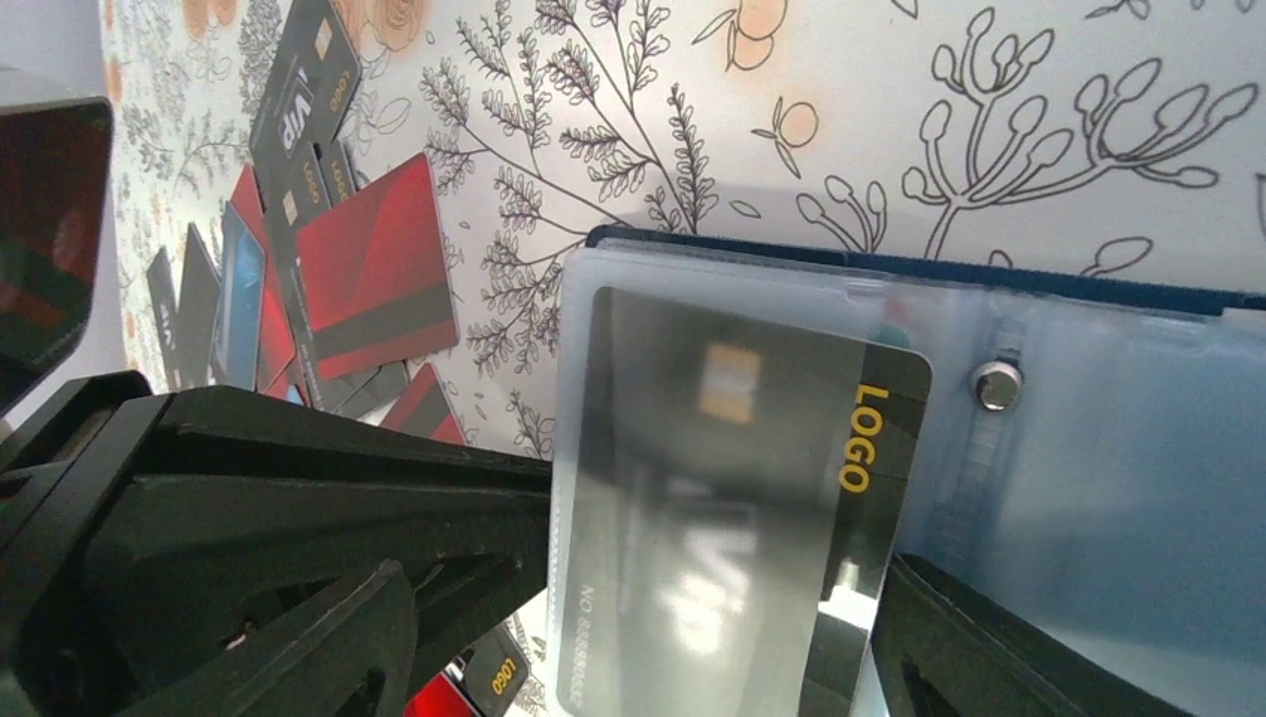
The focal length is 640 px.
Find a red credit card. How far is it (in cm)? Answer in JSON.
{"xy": [370, 245], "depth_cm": 19.9}
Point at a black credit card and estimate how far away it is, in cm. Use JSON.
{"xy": [753, 418], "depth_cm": 9.4}
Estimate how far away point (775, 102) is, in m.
0.105
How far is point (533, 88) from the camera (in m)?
0.143
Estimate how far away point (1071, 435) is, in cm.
7.7
